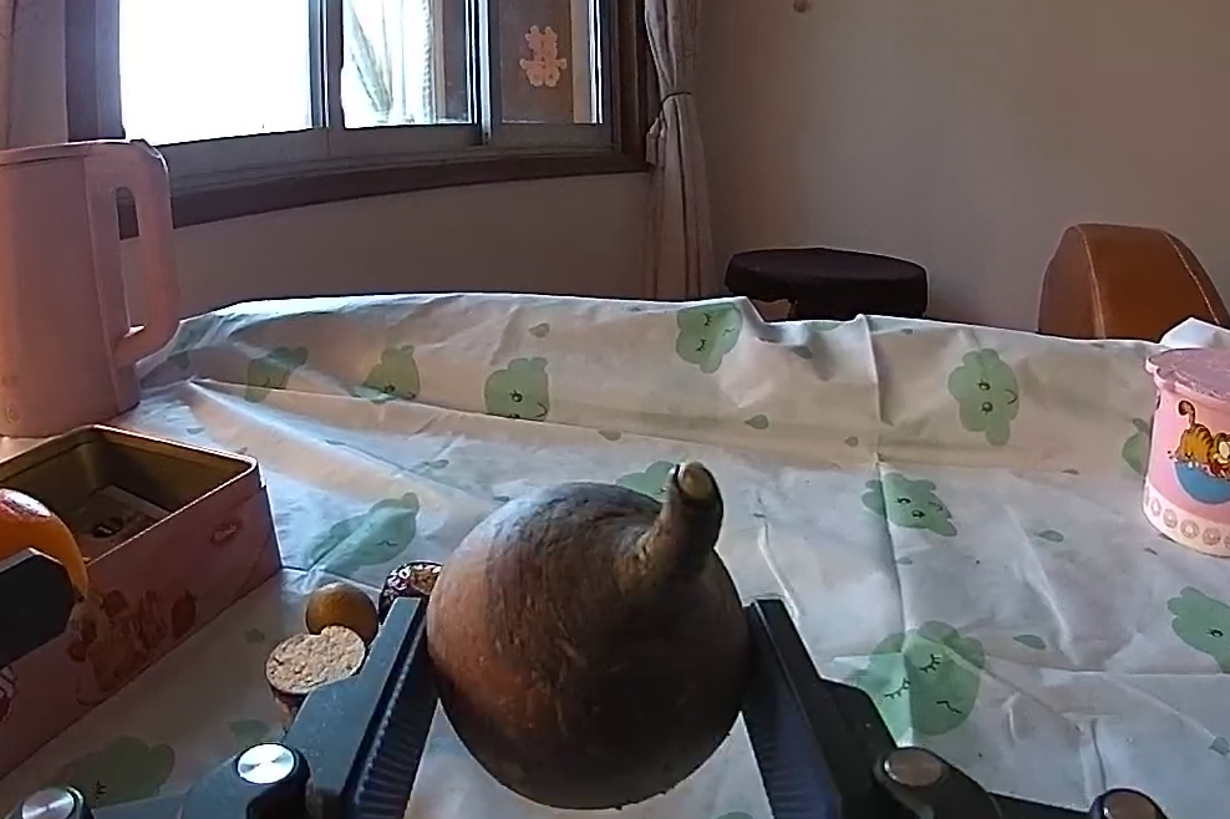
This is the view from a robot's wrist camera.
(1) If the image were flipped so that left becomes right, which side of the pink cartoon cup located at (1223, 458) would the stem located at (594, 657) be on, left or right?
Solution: Right
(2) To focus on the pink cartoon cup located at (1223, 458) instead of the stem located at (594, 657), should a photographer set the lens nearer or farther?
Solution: Farther
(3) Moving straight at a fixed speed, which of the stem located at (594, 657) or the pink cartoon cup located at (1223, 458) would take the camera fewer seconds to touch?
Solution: The stem
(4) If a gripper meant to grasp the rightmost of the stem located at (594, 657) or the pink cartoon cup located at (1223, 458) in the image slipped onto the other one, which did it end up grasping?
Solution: The stem
